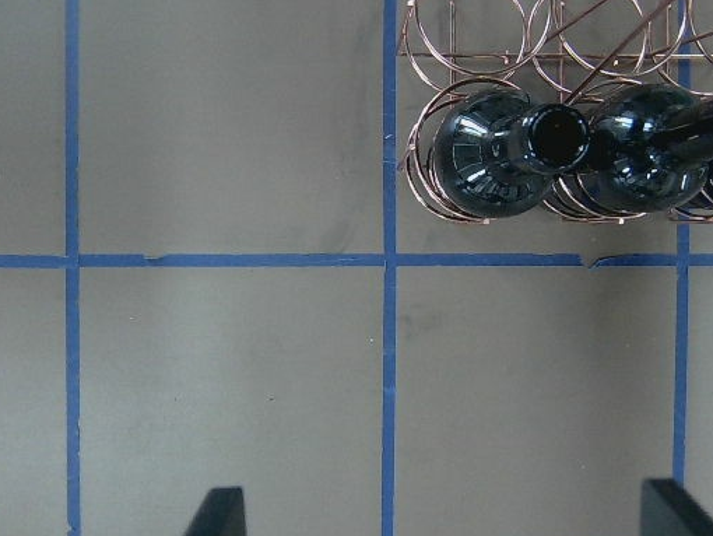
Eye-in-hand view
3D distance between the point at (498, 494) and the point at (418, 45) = 0.364 meters
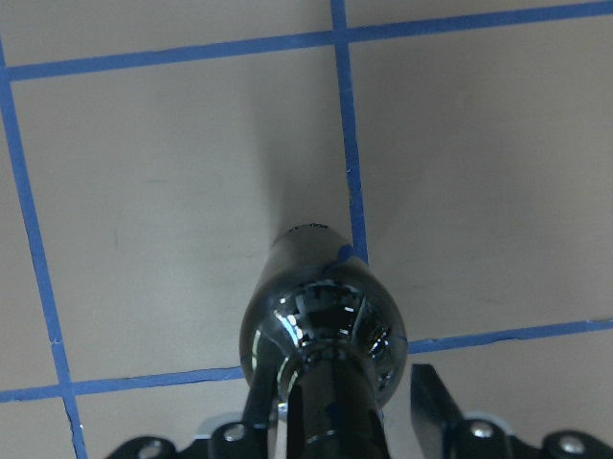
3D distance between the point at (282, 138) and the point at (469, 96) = 0.140 meters
